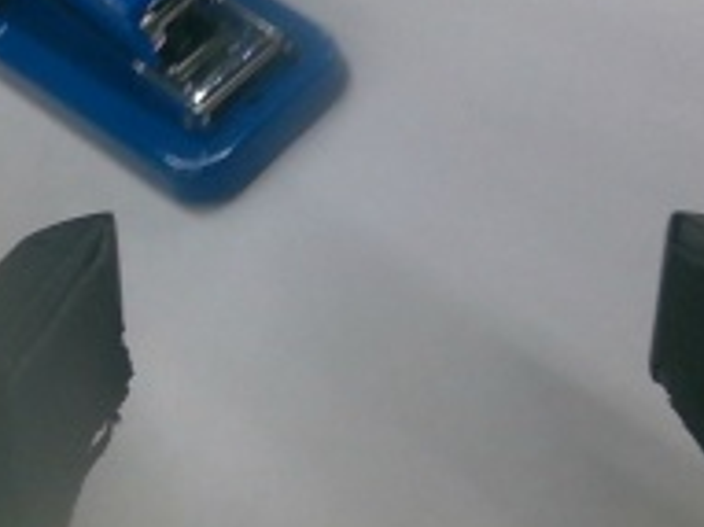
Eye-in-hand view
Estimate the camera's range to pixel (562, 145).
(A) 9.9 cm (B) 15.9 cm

(B) 15.9 cm

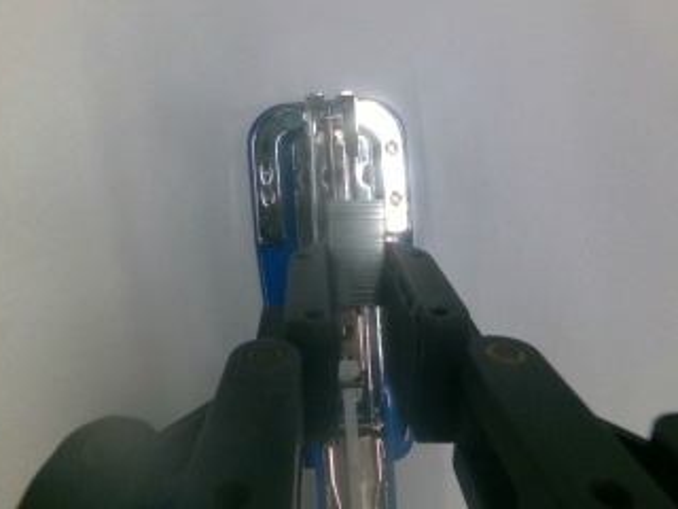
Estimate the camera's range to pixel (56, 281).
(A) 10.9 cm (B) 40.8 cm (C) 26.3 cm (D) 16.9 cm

(D) 16.9 cm

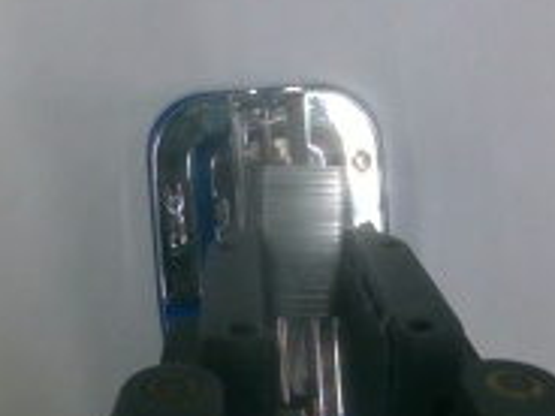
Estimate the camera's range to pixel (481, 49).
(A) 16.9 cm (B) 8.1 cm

(A) 16.9 cm

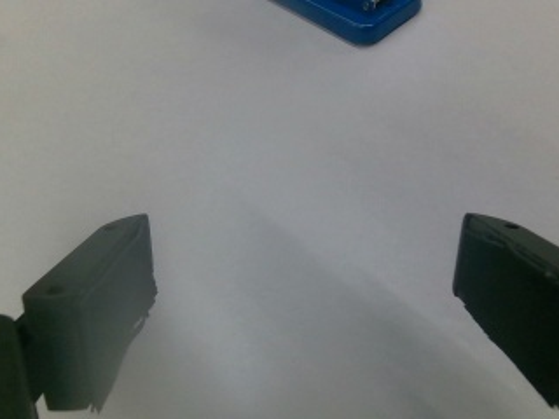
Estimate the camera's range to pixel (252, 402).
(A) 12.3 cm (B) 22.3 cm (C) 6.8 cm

(A) 12.3 cm

